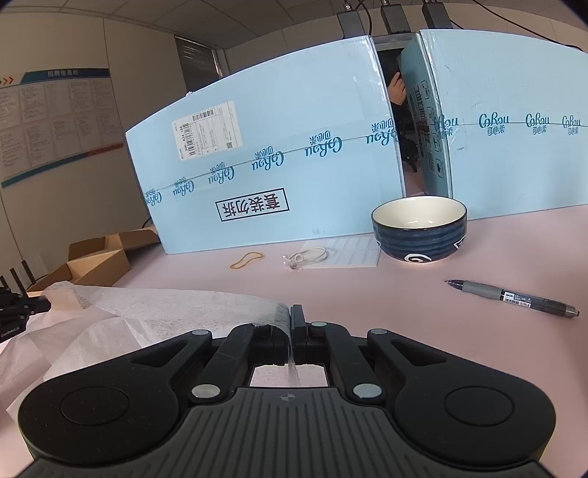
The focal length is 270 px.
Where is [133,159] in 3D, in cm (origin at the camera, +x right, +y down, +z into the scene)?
(-30.8, -17.5, 47.5)

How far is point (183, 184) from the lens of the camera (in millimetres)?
464

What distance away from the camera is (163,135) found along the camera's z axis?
1.415 ft

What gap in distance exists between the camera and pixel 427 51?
25.7cm

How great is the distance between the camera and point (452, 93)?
271 millimetres

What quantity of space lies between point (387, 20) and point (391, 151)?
0.887 feet

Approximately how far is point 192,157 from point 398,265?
1.193 feet

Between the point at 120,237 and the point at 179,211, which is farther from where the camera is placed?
the point at 120,237

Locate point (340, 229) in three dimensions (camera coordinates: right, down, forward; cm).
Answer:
(8.3, -2.4, 40.6)

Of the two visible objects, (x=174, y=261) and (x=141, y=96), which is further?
(x=141, y=96)

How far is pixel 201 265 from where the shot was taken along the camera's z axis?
1.457 feet

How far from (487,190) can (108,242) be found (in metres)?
0.946

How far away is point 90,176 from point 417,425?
7.267 ft

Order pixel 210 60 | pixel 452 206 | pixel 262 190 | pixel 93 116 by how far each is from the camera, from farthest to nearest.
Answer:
pixel 210 60 > pixel 93 116 > pixel 262 190 > pixel 452 206

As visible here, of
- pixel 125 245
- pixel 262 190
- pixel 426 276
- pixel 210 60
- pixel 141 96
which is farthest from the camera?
pixel 210 60

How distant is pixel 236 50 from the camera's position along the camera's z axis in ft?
11.649

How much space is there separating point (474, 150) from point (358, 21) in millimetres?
297

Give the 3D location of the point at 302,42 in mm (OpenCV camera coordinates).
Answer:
(252, -3052, 3278)

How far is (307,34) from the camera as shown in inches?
126.04

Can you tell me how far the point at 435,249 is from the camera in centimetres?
24.8

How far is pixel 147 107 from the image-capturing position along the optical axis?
2.172 m

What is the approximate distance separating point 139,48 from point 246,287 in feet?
9.843

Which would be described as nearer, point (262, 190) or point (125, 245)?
point (262, 190)
